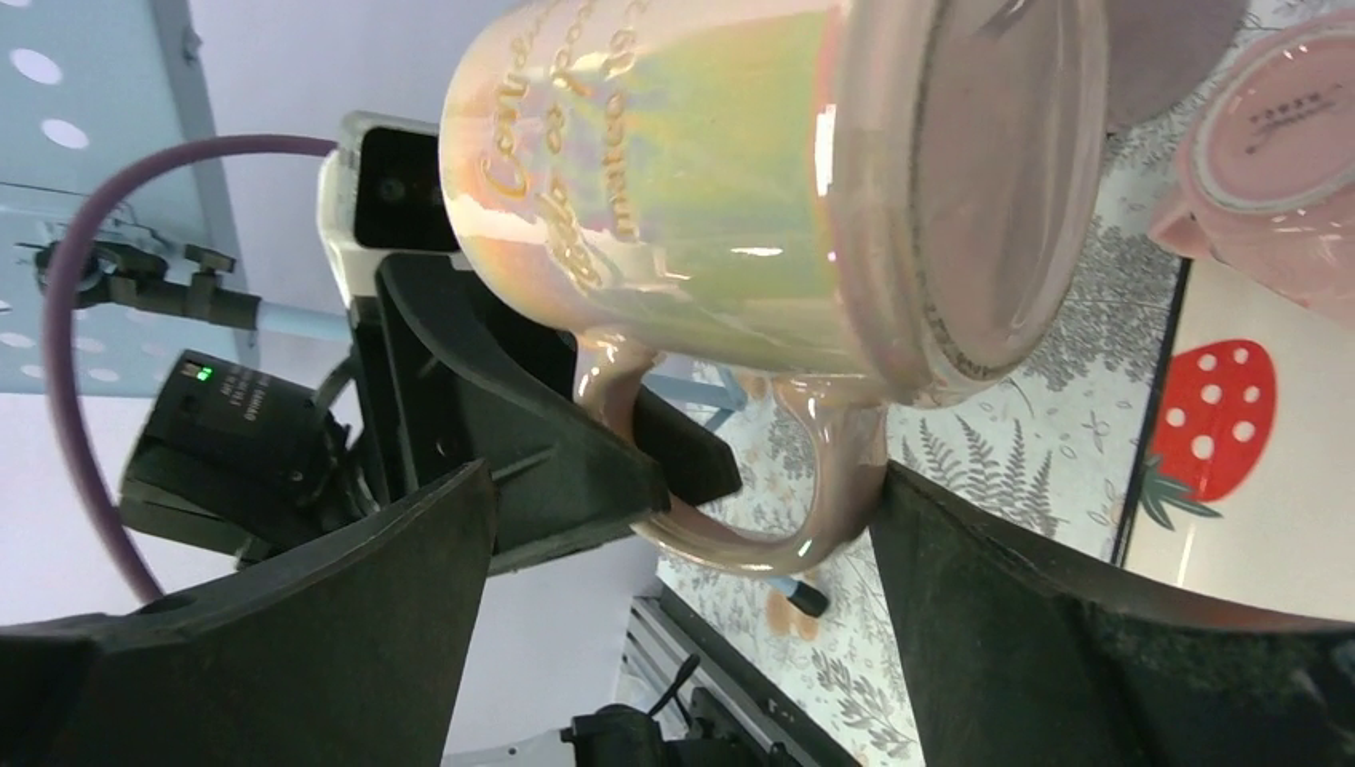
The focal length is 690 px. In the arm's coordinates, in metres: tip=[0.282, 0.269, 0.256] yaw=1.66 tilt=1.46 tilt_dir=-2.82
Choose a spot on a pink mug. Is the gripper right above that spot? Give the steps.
Pink mug: pixel (1258, 206)
Going straight down, the gripper lands at: (1327, 562)
Offset right in the image ≈ 0.063 m, after correcting for the viewing angle (in raw pixels, the point is left of the landing spot)
Offset up in the image ≈ 0.072 m
Image right, in the arm's axes = (cos(yaw), sin(yaw)) = (cos(1.66), sin(1.66)) = (-0.089, 0.996)
Image up, in the arm's axes = (-sin(yaw), cos(yaw)) = (-0.996, -0.089)
Move = offset right * image right + offset up * image up = 0.063 * (-0.089, 0.996) + 0.072 * (-0.996, -0.089) = (-0.077, 0.056) m
Goal = tip + move = (0.282, 0.269) + (-0.077, 0.056) = (0.205, 0.325) m
Distance to move = sqrt((-0.077)^2 + 0.056^2) = 0.095 m
Lined up (within 0.02 m)? 0.095 >= 0.02, so no
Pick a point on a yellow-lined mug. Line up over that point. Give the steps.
Yellow-lined mug: pixel (769, 184)
Going straight down, the gripper lands at: (1327, 562)
Offset right in the image ≈ 0.070 m, after correcting for the viewing angle (in raw pixels, the point is left of the landing spot)
Offset up in the image ≈ 0.018 m
Image right, in the arm's axes = (cos(yaw), sin(yaw)) = (cos(1.66), sin(1.66)) = (-0.089, 0.996)
Image up, in the arm's axes = (-sin(yaw), cos(yaw)) = (-0.996, -0.089)
Move = offset right * image right + offset up * image up = 0.070 * (-0.089, 0.996) + 0.018 * (-0.996, -0.089) = (-0.024, 0.068) m
Goal = tip + move = (0.282, 0.269) + (-0.024, 0.068) = (0.258, 0.337) m
Distance to move = sqrt((-0.024)^2 + 0.068^2) = 0.072 m
Lined up before the move (within 0.02 m)? 0.072 >= 0.02, so no
